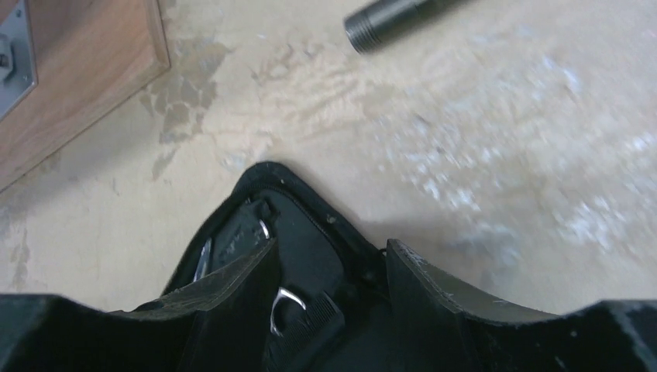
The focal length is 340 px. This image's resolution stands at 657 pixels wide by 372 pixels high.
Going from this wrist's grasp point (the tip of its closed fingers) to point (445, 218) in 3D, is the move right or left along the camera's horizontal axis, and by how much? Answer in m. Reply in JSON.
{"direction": "right", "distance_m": 0.054}

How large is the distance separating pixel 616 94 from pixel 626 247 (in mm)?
60

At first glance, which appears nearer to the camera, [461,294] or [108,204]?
[461,294]

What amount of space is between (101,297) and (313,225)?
233mm

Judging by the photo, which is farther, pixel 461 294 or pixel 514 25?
pixel 514 25

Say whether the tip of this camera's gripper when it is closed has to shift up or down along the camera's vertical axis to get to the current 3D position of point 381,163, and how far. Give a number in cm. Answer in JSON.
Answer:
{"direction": "up", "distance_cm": 4.0}

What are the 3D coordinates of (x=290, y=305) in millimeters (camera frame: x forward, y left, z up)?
(191, 25, -65)

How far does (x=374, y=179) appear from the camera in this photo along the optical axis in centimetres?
17.7

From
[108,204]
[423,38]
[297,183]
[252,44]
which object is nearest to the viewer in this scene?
[423,38]

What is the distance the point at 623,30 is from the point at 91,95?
35.9 cm

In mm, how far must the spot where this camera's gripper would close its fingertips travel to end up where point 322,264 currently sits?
38

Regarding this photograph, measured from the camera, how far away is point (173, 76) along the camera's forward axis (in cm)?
25.5

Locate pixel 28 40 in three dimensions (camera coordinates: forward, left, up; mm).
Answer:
(335, 308, 151)

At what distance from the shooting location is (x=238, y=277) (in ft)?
0.310

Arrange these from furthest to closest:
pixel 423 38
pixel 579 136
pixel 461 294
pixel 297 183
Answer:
pixel 297 183 → pixel 423 38 → pixel 579 136 → pixel 461 294

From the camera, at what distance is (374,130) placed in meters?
0.178

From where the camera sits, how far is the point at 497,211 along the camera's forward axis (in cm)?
14.9

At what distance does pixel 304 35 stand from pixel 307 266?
13.6cm

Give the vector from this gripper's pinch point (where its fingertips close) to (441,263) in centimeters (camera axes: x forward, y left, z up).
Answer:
(1.2, -5.3, -0.9)

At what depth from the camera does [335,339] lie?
177mm

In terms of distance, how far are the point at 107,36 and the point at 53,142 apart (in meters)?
0.123

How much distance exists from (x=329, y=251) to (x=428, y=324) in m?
0.104

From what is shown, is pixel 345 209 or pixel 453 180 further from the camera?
pixel 345 209

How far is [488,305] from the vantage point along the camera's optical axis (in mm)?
76

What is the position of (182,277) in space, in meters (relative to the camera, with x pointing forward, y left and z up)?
(0.230, 0.105, -0.060)

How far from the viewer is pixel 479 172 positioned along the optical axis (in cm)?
15.3

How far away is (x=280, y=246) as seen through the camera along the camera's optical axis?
0.197 meters
